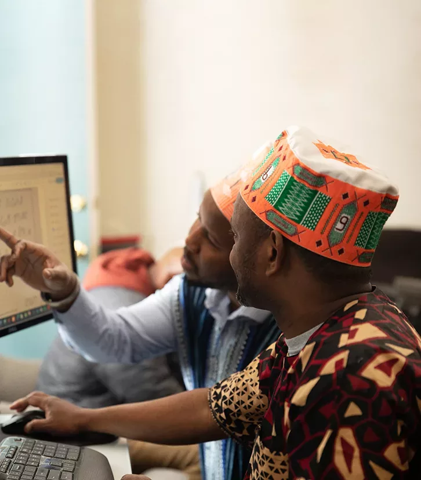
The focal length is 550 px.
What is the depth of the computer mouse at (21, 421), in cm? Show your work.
Opposite edges: (6, 434), (39, 409)
True span ≈ 7.7 cm
Apparent span = √((39 - 6)² + (434 - 409)²) = 41 px
Distance = focal length · true span / apparent span = 550 · 7.7 / 41 = 103.3 cm
